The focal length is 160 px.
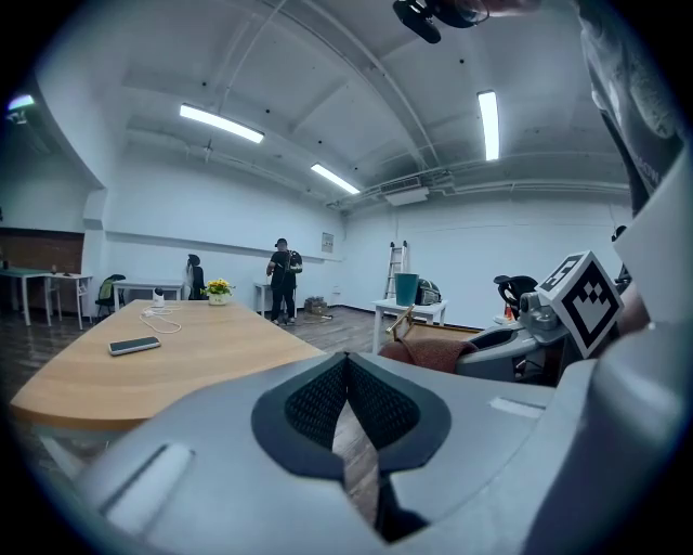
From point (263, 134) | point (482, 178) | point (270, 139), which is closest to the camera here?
point (263, 134)

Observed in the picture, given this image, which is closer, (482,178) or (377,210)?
(482,178)

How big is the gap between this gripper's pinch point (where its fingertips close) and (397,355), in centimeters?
9.3

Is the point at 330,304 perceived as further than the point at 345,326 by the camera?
Yes

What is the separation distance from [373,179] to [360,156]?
857 mm

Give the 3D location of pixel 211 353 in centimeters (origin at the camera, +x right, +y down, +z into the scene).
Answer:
(-37.9, 22.5, 36.0)

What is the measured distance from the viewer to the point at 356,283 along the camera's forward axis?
182.86 inches

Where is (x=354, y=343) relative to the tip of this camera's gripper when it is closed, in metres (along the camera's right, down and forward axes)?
(0.130, 0.952, 2.178)

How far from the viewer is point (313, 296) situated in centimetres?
438.1

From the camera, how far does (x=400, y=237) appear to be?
3836 millimetres

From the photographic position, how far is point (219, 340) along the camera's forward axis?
0.446 m

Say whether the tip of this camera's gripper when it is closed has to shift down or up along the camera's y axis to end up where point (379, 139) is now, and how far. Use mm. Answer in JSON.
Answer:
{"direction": "up", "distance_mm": 2426}

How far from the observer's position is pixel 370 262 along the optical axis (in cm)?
435.6

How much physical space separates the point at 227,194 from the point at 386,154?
3.161m

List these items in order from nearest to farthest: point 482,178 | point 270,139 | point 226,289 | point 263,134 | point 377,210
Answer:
point 226,289 < point 263,134 < point 270,139 < point 482,178 < point 377,210

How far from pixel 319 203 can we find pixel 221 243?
271.0 cm

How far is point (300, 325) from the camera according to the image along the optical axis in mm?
2942

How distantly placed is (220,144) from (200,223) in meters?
1.460

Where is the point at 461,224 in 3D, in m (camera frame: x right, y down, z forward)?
(2.432, -1.040, 2.908)

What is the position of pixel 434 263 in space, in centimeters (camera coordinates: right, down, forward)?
(194.6, -23.5, 328.5)

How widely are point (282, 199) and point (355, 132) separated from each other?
2.142 metres

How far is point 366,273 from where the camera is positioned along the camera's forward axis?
174.89 inches

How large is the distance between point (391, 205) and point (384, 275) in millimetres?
1858

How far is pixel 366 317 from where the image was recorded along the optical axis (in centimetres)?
391.8

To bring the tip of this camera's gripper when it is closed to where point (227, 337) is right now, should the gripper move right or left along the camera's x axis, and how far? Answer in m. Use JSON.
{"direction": "left", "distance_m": 0.423}

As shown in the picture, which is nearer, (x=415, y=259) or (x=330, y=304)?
(x=415, y=259)

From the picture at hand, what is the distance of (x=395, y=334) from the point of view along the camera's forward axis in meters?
0.913
